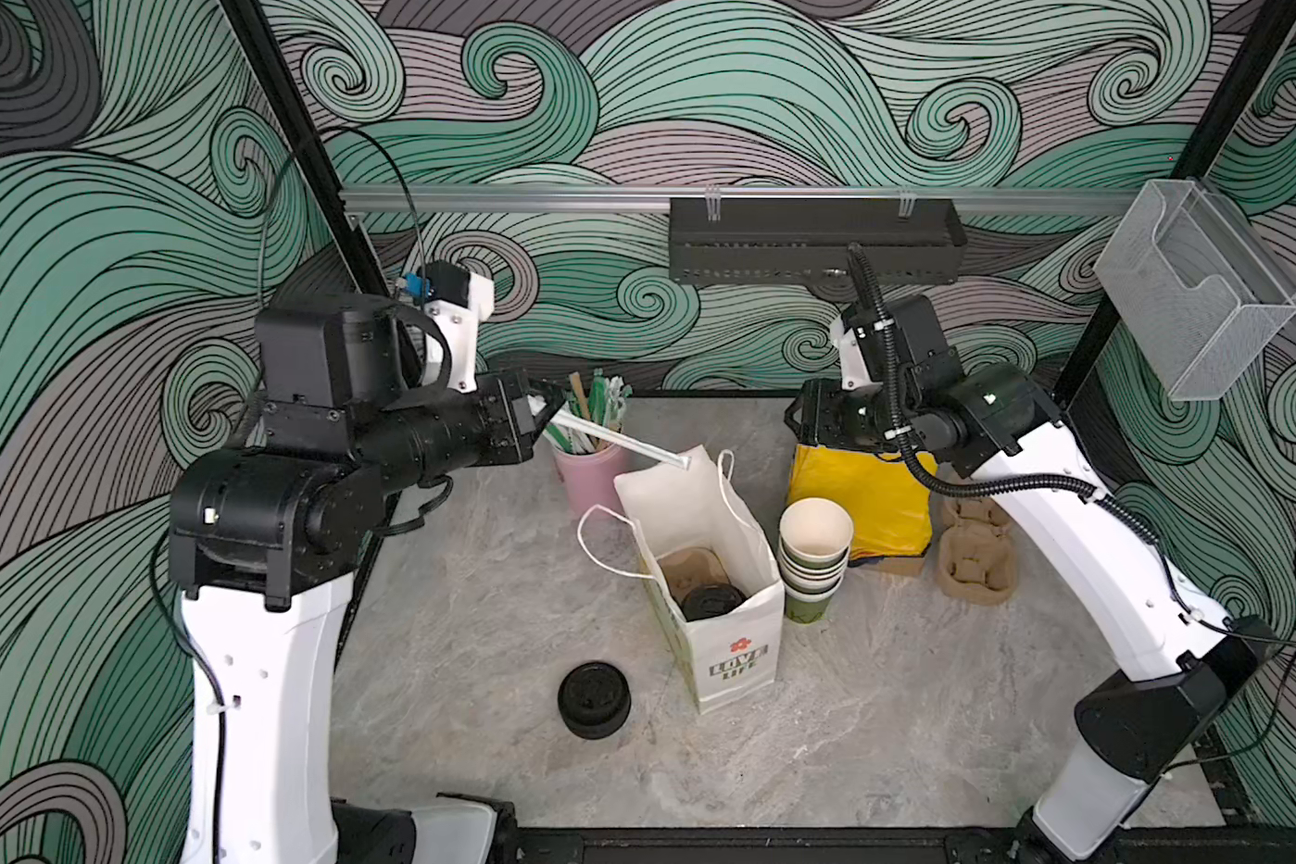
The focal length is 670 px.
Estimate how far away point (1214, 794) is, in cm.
80.9
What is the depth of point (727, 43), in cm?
83.4
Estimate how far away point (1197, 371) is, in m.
0.813
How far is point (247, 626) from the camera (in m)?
0.334
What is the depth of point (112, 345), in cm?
63.2
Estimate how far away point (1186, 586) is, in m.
0.452
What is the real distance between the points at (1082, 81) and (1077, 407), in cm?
58.9
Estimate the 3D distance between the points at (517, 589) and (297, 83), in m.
0.724
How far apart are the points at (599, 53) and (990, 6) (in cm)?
47.5
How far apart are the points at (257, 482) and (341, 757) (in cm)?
66.6
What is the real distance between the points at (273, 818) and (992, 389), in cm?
51.7
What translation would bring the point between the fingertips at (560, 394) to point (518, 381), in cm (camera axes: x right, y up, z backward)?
-0.8, 0.1, 9.8
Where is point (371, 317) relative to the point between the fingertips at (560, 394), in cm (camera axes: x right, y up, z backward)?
-6.4, 2.9, 18.9
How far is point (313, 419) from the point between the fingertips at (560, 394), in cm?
22.1
